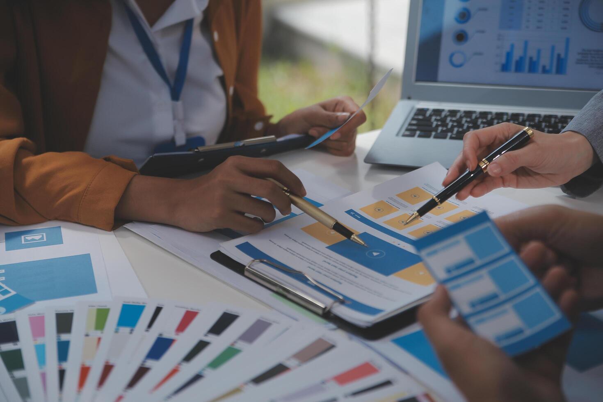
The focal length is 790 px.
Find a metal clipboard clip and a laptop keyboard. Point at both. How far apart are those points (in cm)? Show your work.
Metal clipboard clip: at (292, 291), depth ≈ 69.4 cm
Laptop keyboard: at (475, 122), depth ≈ 106.6 cm
Gap across the image ≈ 30.7 cm
Depth gap = 106.6 - 69.4 = 37.2 cm
Straight-line distance = √(gap across the image² + depth gap²) = √(30.7² + 37.2²) = 48.2 cm
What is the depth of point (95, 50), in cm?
96.3
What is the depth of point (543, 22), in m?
1.088
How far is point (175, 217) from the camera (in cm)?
81.0
